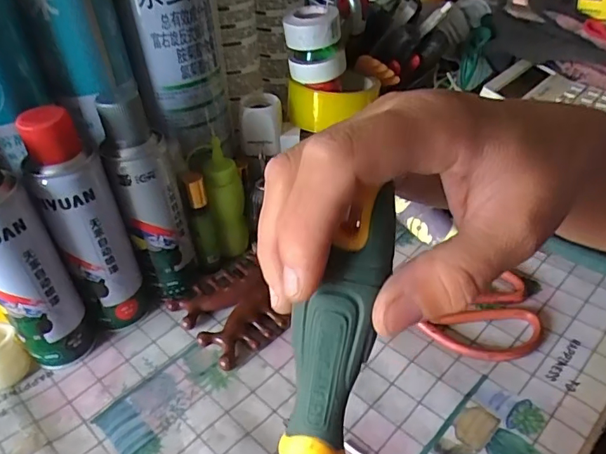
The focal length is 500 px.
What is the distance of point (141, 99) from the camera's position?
0.415 m

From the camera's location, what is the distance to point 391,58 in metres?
0.523

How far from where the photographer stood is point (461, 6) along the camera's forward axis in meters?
0.634

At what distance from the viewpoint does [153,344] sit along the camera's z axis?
1.382ft

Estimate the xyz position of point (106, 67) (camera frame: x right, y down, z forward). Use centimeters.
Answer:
(-14.7, -12.0, 37.9)

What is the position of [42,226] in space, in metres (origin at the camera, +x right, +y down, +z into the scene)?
(-0.184, 0.000, 0.355)

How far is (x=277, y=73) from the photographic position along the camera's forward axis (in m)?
0.531

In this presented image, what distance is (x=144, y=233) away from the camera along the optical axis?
0.410 m

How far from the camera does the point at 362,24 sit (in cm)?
49.2

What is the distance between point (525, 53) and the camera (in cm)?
57.8

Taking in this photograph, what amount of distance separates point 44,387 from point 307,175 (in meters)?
0.354

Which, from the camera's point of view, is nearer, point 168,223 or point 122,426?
point 122,426

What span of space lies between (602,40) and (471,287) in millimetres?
519

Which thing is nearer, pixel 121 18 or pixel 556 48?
pixel 121 18

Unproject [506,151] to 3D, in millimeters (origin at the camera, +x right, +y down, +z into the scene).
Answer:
(65, -24, 160)

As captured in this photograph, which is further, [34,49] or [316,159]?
[34,49]

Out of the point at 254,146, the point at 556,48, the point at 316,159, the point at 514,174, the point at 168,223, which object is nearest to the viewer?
the point at 316,159

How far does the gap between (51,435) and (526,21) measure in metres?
0.641

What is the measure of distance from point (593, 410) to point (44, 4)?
0.469 meters

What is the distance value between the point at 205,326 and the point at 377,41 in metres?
0.323

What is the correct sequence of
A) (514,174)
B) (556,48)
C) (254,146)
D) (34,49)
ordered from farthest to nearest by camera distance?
(556,48) → (254,146) → (34,49) → (514,174)

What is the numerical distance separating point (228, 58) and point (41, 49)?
0.551ft

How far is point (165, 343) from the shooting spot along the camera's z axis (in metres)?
0.421
